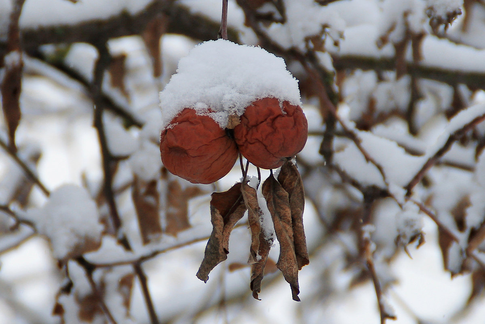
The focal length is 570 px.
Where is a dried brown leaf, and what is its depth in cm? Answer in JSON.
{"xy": [283, 231], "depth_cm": 35.1}
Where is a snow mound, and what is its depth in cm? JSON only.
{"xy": [226, 81], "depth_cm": 35.1}
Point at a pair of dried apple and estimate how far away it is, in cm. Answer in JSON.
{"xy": [220, 150], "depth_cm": 34.9}
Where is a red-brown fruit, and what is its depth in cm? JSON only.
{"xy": [197, 148], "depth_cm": 34.0}
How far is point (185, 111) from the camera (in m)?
0.34
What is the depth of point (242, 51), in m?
0.36
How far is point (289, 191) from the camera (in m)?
0.37
